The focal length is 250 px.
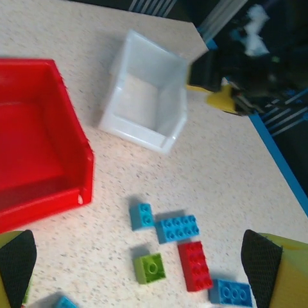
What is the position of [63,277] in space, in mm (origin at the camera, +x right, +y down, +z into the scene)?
(-103, 140, 275)

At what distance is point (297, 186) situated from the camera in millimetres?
640

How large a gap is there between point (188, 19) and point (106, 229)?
24.81 inches

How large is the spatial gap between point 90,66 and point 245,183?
1.261 ft

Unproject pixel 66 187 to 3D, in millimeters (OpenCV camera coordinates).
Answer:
(-114, 44, 319)

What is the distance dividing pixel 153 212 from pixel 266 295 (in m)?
0.303

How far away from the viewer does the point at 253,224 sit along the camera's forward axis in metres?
0.487

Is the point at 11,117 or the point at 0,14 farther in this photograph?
the point at 0,14

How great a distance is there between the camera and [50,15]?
0.440m

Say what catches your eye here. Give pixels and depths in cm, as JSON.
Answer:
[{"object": "red lego", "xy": [195, 264], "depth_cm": 35.6}, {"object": "red bin", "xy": [77, 167], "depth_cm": 29.0}, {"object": "blue lego", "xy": [177, 228], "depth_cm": 36.6}, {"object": "green lego", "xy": [150, 268], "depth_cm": 32.1}]

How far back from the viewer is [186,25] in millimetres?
699

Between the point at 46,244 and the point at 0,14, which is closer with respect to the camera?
the point at 46,244

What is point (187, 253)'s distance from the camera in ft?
1.178

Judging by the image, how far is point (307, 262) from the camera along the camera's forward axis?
0.070m

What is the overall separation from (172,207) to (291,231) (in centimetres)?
30.3

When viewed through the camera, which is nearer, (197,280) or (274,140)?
(197,280)

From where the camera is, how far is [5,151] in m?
0.296

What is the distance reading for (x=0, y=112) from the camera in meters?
0.312
